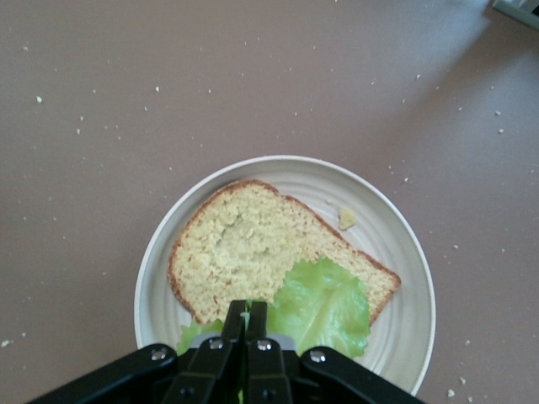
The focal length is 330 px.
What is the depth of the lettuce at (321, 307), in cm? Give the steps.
Real size ~ 5.3 cm
Edges: (273, 304), (368, 310)
Apparent size = sqrt((368 - 273)**2 + (310 - 304)**2) = 95 px
Distance from the camera = focal length * real size / apparent size = 330 * 5.3 / 95 = 18.4 cm
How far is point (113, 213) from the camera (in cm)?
24.5
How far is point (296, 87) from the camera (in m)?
0.295
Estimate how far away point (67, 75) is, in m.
0.276
